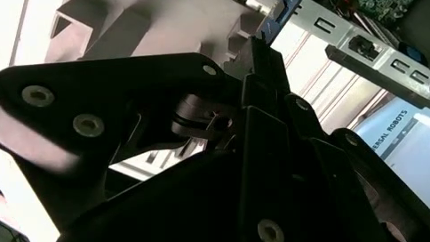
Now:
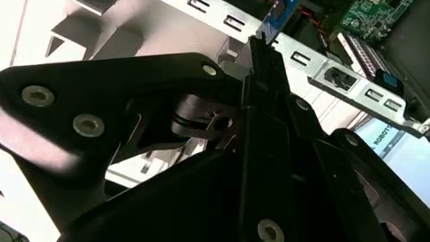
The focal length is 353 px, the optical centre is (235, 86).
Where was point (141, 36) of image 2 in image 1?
[149, 19]
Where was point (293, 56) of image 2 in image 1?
[317, 23]
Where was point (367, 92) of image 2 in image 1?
[393, 63]
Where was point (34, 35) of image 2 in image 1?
[38, 17]
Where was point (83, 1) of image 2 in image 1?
out of view
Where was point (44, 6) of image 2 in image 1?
out of view
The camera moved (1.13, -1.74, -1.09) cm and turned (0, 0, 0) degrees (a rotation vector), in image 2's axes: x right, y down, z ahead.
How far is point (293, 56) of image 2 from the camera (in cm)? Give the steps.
Match in image 1: (317, 23)
Lens distortion: small
Corrected for the turn = (317, 23) rotated by (0, 0, 0) degrees = (317, 23)
Shift in y = 23 - 56 = -33 px
Pixels from centre = 23 - 86 = -63 px
Depth = (focal length * move down - pixels from centre * move ahead) / shift = (353 * (-1.74) - (-63) * (-1.09)) / (-33) = (-614.22 - 68.67) / (-33) = -682.89 / (-33) = 20.7 cm
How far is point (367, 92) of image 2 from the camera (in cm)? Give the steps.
Match in image 1: (393, 63)
Lens distortion: small
Corrected for the turn = (393, 63) rotated by (0, 0, 0) degrees = (393, 63)
Shift in y = 63 - 92 = -29 px
Pixels from centre = 63 - 86 = -23 px
Depth = (focal length * move down - pixels from centre * move ahead) / shift = (353 * (-1.74) - (-23) * (-1.09)) / (-29) = (-614.22 - 25.07) / (-29) = -639.29 / (-29) = 22.0 cm
